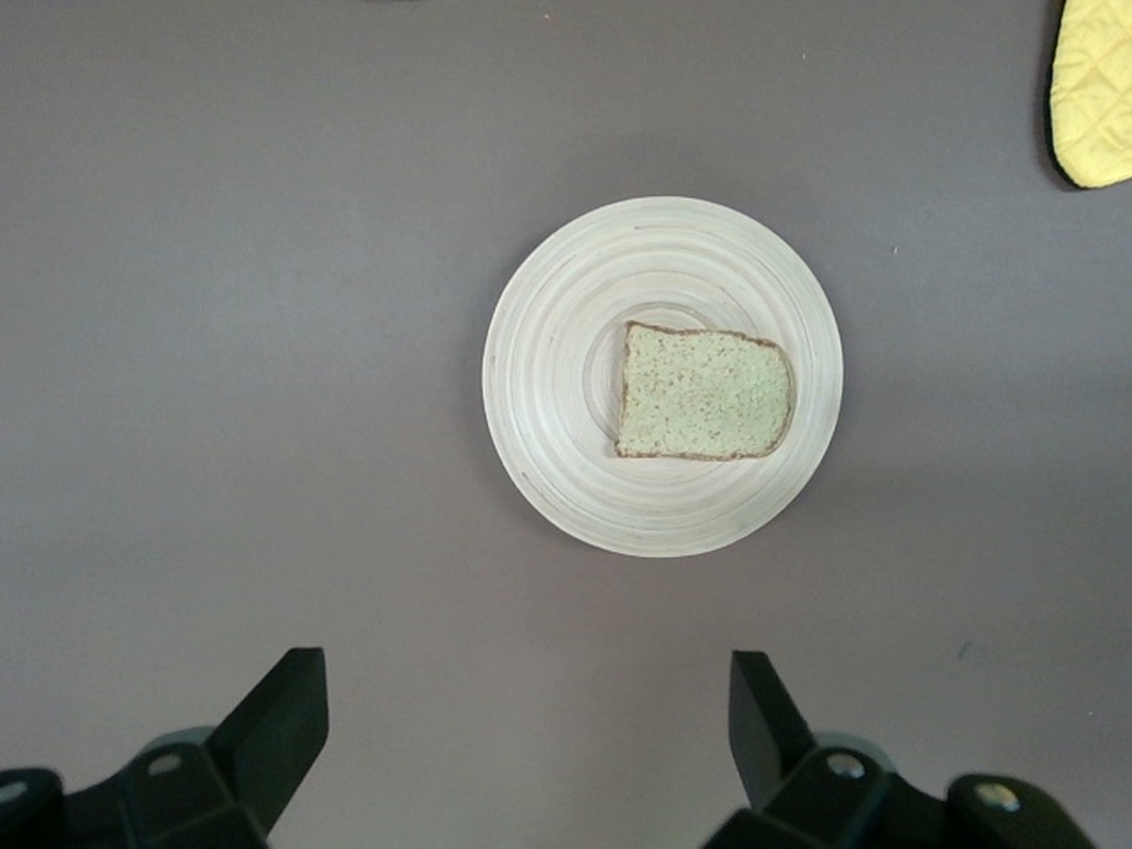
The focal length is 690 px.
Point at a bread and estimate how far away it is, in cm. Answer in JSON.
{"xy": [710, 393], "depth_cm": 57.7}
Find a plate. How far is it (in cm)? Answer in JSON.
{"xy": [681, 264], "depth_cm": 57.5}
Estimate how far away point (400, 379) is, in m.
0.613
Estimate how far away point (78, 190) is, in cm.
59.3
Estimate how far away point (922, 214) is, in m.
0.585
